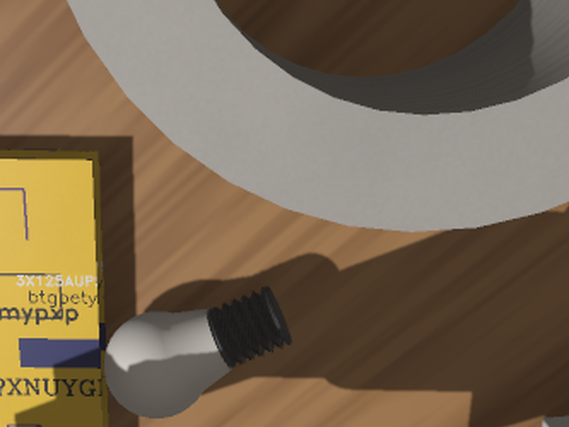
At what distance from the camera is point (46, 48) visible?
0.147 meters

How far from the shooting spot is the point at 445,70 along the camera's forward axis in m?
0.145

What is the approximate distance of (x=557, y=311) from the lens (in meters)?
0.174

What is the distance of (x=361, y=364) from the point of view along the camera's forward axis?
17.4 cm
